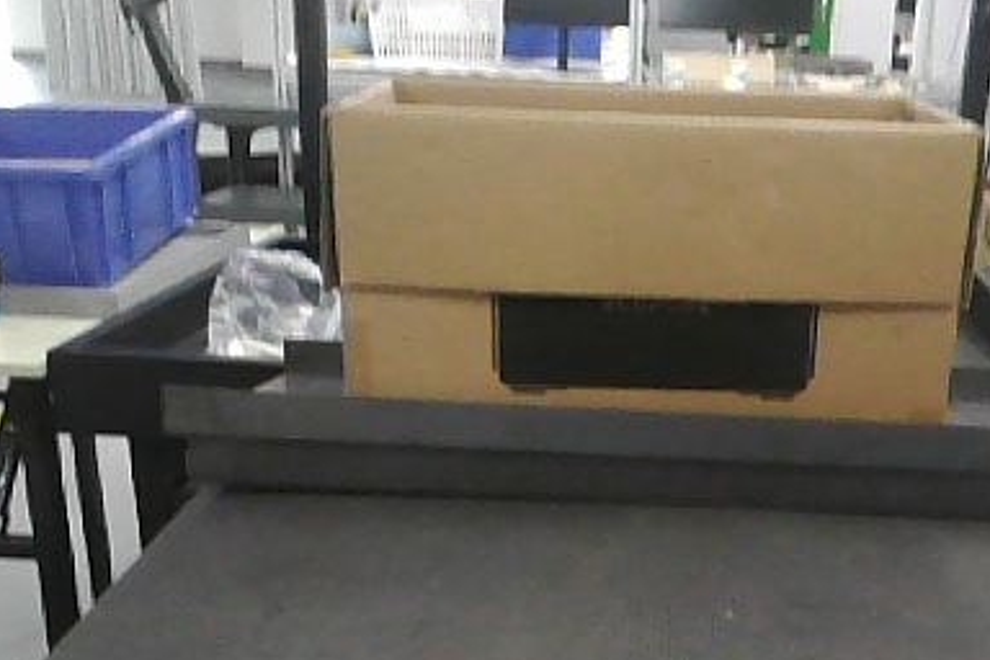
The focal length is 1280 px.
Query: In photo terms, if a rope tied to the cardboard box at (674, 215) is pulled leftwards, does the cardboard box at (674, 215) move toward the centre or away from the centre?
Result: Toward the centre
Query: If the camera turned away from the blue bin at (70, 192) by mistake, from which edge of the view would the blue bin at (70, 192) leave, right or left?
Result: Left
